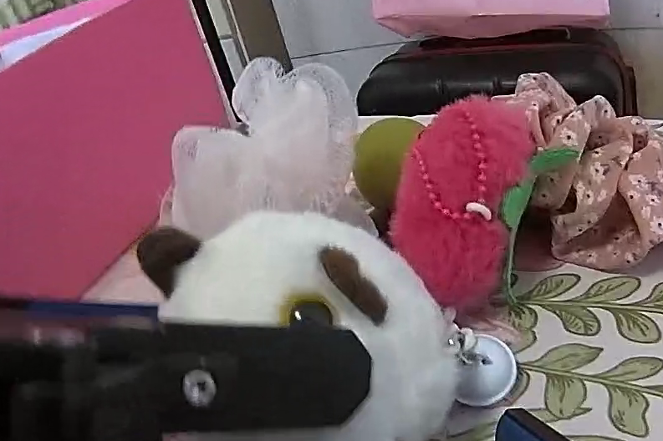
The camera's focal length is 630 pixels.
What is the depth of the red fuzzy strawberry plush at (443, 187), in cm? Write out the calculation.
True size ≈ 3.9 cm
Edge pixels: (403, 167), (517, 224)
Size in pixels = √((517 − 403)² + (224 − 167)²) = 127 px
Depth = focal length × true size ÷ size in pixels = 630 × 3.9 ÷ 127 = 19.3 cm
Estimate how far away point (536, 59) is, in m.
0.72
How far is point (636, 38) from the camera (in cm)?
80.6
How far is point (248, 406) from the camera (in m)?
0.10
